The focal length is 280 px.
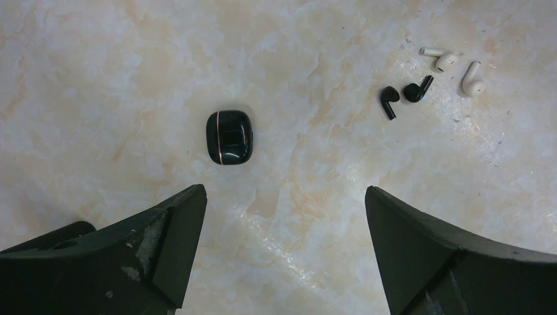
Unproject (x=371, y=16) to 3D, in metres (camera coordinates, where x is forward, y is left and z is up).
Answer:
(0.266, -0.083, 0.134)

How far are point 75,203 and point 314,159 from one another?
0.901 ft

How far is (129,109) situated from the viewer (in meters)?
0.302

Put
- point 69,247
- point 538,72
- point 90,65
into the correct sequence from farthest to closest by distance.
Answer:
point 90,65 > point 538,72 > point 69,247

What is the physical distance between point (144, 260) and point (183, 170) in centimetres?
22.6

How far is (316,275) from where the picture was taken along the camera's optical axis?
29.9 centimetres

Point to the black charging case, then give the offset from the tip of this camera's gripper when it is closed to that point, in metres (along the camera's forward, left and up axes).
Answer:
[230,137], offset (0.122, 0.050, 0.038)

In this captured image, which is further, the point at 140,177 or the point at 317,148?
the point at 140,177

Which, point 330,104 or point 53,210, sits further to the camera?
point 53,210

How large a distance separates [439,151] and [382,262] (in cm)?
19.2

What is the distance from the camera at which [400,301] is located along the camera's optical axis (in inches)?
4.06

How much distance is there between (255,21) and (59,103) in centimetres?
23.3

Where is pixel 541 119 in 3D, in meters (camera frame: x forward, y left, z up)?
(0.260, -0.240, 0.035)

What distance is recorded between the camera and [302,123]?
0.284 m

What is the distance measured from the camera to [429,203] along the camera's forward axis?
27.9 cm

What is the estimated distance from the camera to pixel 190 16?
0.284m

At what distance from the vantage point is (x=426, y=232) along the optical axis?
85 mm

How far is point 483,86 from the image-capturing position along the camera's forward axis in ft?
0.839
